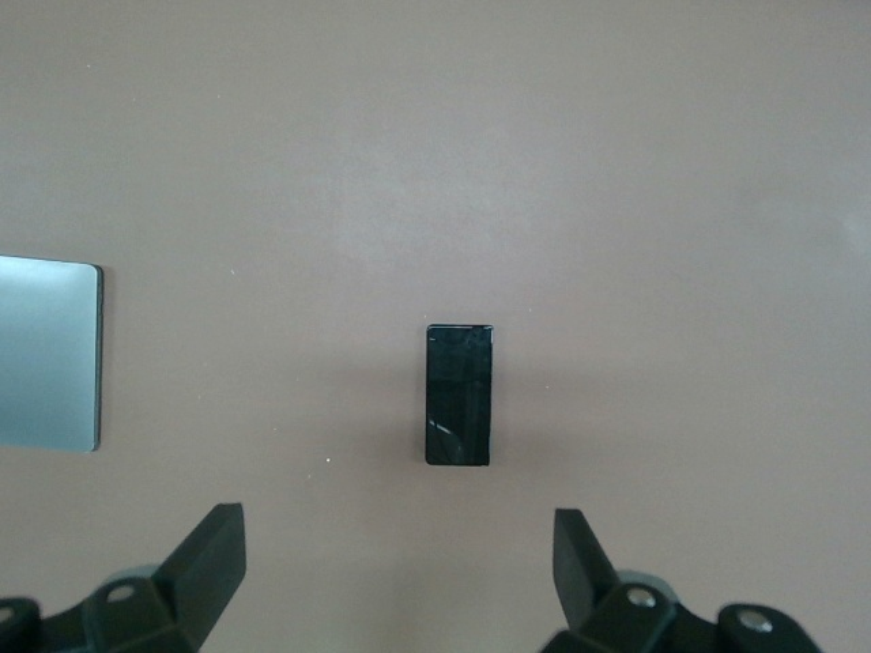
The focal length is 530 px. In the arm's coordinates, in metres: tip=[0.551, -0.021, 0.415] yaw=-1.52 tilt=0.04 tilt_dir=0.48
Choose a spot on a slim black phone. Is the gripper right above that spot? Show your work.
Slim black phone: at (457, 347)
Going straight down, the gripper lands at: (432, 353)
Gap right in the picture ≈ 0.028 m
Gap up in the picture ≈ 0.007 m
Picture right, in the arm's axes = (cos(yaw), sin(yaw)) = (cos(-1.52), sin(-1.52)) = (0.051, -0.999)
Picture up, in the arm's axes = (-sin(yaw), cos(yaw)) = (0.999, 0.051)
Move = gap right × picture right + gap up × picture up = 0.028 × (0.051, -0.999) + 0.007 × (0.999, 0.051) = (0.008, -0.028) m
Target = tip + move = (0.551, -0.021) + (0.008, -0.028) = (0.559, -0.049) m
Distance to move = √(0.008² + (-0.028)²) = 0.029 m
Lined up (within 0.02 m)? 0.029 ≥ 0.02, so no
